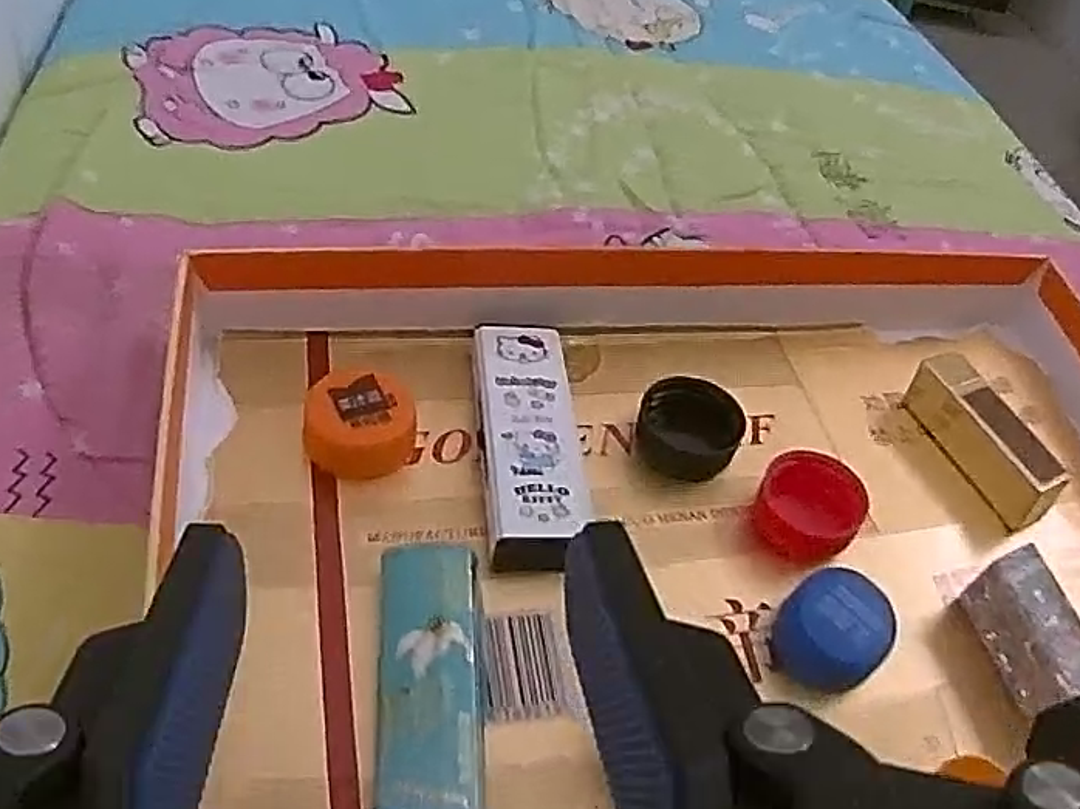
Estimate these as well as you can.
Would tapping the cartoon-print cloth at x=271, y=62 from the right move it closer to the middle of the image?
No.

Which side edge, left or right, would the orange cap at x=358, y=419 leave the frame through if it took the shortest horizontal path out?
Left.

